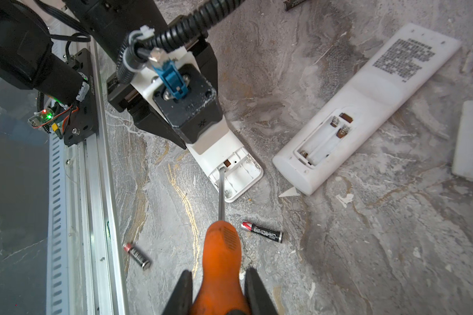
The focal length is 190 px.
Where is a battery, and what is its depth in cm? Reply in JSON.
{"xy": [248, 226], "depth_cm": 19.7}
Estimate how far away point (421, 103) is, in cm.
18.0
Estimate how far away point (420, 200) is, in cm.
16.3
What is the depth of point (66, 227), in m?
0.297
